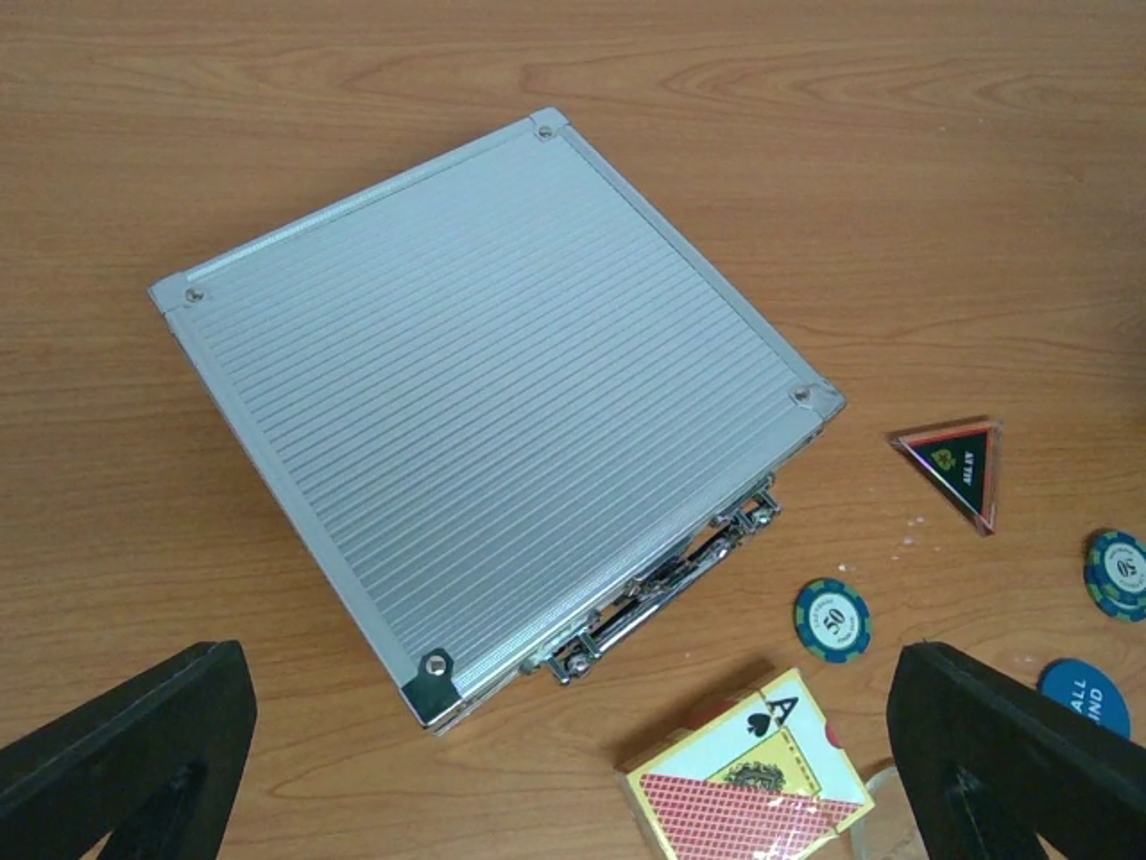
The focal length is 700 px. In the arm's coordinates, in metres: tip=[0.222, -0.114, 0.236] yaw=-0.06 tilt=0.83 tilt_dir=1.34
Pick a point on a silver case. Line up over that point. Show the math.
Silver case: at (495, 389)
Spot straight below the gripper: (486, 702)
Error right in the image ≈ -0.003 m
Error up in the image ≈ 0.113 m
Image right, in the arm's axes = (cos(yaw), sin(yaw)) = (cos(-0.06), sin(-0.06)) = (0.998, -0.060)
Image up, in the arm's axes = (-sin(yaw), cos(yaw)) = (0.060, 0.998)
Move = error right × image right + error up × image up = -0.003 × (0.998, -0.060) + 0.113 × (0.060, 0.998) = (0.004, 0.113) m
Goal = tip + move = (0.222, -0.114) + (0.004, 0.113) = (0.226, -0.001) m
Distance to move = √(0.004² + 0.113²) = 0.113 m
Lined up before moving (within 0.02 m)? 0.113 ≥ 0.02, so no
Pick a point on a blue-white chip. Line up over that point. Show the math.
Blue-white chip: at (833, 617)
Spot straight below the gripper: (486, 702)
Error right in the image ≈ 0.171 m
Error up in the image ≈ 0.041 m
Image right, in the arm's axes = (cos(yaw), sin(yaw)) = (cos(-0.06), sin(-0.06)) = (0.998, -0.060)
Image up, in the arm's axes = (-sin(yaw), cos(yaw)) = (0.060, 0.998)
Move = error right × image right + error up × image up = 0.171 × (0.998, -0.060) + 0.041 × (0.060, 0.998) = (0.173, 0.031) m
Goal = tip + move = (0.222, -0.114) + (0.173, 0.031) = (0.395, -0.083) m
Distance to move = √(0.173² + 0.031²) = 0.176 m
Lined up before moving (within 0.02 m)? 0.176 ≥ 0.02, so no
